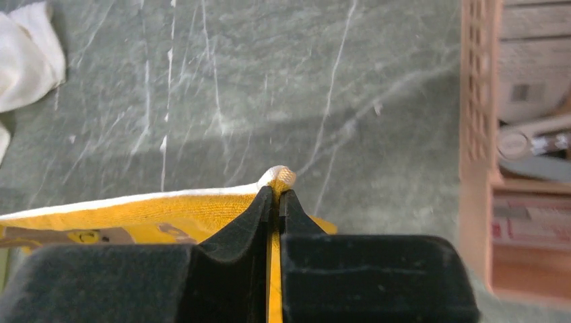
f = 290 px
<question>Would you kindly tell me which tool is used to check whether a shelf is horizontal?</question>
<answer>A spirit level.</answer>
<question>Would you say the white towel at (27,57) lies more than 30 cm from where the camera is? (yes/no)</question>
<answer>Yes.</answer>
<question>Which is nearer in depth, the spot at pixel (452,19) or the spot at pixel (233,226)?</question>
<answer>spot at pixel (233,226)</answer>
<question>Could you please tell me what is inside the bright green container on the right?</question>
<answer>The container is pink, not green; it holds assorted items.</answer>
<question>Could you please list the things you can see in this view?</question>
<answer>A yellow cloth with a white edge, black gripper jaws, some white fabric, and a pink container holding several items are on a dark, veined surface.</answer>
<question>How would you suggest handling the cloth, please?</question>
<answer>Pinch its edge gently and lift slowly.</answer>
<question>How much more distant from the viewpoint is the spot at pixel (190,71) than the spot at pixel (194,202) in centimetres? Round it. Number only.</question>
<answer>19</answer>
